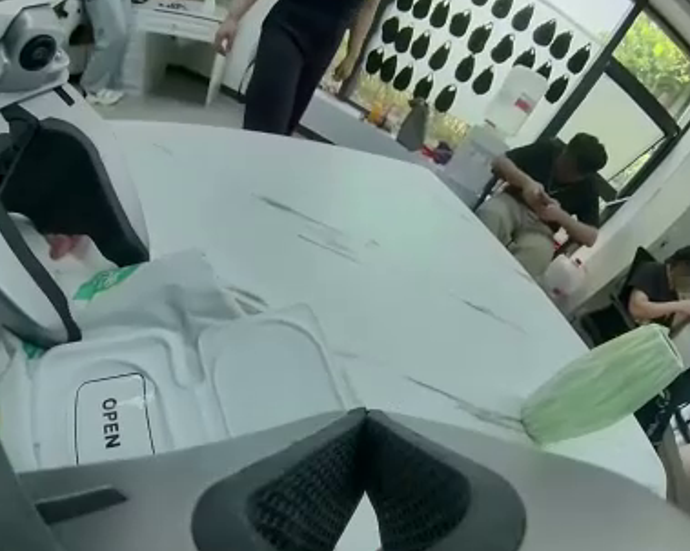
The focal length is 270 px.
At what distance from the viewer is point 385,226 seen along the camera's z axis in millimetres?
310

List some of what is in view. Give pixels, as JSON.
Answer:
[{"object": "lid", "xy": [181, 386]}]

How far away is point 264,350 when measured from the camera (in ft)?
0.52

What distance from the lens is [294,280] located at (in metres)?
0.21

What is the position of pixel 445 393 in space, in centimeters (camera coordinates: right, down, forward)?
(7.4, 9.0, 18.8)

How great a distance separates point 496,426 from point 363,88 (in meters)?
2.73

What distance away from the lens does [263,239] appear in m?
0.22

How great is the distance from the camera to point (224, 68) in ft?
7.31

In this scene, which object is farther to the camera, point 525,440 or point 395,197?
point 395,197

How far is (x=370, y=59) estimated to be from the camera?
2036mm

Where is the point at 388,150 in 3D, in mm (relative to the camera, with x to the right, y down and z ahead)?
(343, -1027, 2097)

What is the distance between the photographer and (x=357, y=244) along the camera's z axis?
0.876 feet

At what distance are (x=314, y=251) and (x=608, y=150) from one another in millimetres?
2750

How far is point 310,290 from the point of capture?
208mm

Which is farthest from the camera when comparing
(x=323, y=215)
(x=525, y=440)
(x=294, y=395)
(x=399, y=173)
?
(x=399, y=173)

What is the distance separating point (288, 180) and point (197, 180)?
0.10m

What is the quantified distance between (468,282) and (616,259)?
7.122 ft

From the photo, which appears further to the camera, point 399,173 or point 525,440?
point 399,173
